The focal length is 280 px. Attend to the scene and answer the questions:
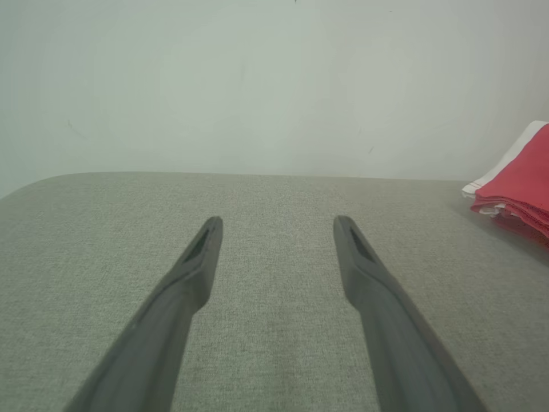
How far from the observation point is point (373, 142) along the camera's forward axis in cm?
58.6

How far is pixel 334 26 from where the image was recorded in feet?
1.593

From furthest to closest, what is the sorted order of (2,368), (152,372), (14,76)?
(14,76) → (2,368) → (152,372)

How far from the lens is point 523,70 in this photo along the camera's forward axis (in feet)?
1.763

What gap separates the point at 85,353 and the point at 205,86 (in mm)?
469

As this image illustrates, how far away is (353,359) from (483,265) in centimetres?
17.3

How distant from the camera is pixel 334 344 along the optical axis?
18.2 centimetres

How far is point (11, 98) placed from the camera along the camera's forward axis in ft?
1.635

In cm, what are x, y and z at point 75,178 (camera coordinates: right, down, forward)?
(-29.4, -4.1, 40.4)

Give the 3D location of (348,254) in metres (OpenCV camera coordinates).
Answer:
(0.024, 0.016, 0.090)

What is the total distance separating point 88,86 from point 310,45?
0.407 meters

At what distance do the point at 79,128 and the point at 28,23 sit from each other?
181mm

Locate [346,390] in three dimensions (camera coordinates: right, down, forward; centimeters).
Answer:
(4.3, 11.1, 15.9)

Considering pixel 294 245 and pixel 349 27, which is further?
pixel 349 27

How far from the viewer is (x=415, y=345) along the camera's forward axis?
5.9cm

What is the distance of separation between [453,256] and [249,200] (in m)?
0.224

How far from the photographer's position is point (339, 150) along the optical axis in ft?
1.935

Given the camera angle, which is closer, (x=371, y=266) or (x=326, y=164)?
(x=371, y=266)

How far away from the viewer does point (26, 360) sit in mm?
163

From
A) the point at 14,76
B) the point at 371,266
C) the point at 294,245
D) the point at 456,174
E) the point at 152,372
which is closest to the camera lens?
the point at 152,372

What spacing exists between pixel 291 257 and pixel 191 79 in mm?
414

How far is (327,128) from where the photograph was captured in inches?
22.35

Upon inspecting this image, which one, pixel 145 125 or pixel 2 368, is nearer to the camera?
pixel 2 368
